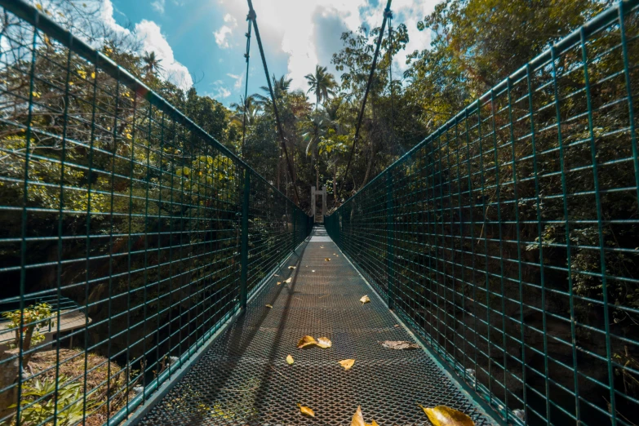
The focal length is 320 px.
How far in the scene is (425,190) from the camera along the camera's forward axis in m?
1.87

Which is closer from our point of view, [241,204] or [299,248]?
[241,204]

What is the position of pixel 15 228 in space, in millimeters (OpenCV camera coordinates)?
(-7724, 383, 8203)

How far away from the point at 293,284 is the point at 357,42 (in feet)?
28.4

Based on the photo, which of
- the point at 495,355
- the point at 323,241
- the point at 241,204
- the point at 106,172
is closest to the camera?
the point at 106,172

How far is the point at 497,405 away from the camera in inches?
46.5

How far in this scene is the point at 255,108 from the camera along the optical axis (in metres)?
24.0

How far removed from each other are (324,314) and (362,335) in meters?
0.44

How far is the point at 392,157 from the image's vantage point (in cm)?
995

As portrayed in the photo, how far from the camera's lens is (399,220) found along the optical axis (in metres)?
2.44

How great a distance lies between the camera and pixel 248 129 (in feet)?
56.9

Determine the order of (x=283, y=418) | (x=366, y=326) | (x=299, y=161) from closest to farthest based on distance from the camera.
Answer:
(x=283, y=418) < (x=366, y=326) < (x=299, y=161)

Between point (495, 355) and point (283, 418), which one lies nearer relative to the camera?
point (283, 418)

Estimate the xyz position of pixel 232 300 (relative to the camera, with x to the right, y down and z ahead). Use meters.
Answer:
(-0.60, 0.60, 2.22)

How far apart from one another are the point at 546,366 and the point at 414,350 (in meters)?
0.77

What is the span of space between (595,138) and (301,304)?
85.1 inches

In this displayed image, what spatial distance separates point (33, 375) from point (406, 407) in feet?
3.70

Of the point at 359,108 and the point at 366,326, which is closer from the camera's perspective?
the point at 366,326

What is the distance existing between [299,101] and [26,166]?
28.2 meters

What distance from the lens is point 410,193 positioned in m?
2.15

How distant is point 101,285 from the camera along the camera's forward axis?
20.5ft

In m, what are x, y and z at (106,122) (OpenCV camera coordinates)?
(-2.69, -1.14, 4.08)

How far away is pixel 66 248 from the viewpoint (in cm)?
822
